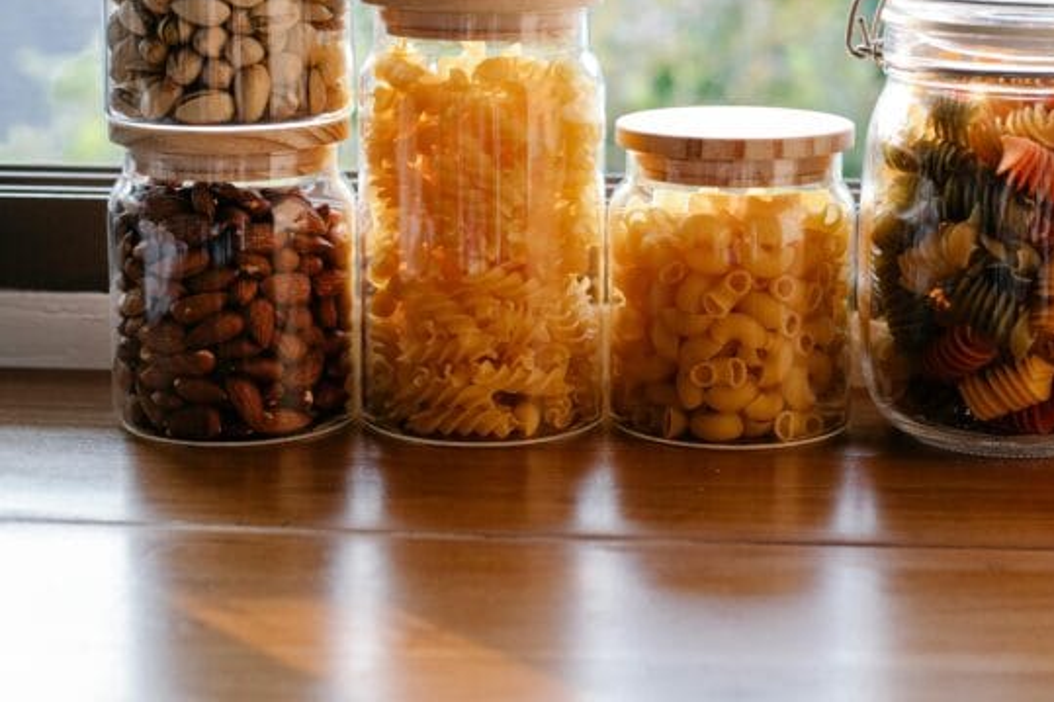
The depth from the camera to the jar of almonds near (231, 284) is 43 inches.
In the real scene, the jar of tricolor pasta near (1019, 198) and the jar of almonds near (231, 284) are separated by 12 inches, point to point.
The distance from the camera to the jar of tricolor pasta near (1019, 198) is 41 inches.
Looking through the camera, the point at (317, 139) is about 43 inches away.
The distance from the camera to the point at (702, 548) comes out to 40 inches.
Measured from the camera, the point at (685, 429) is 44 inches away.
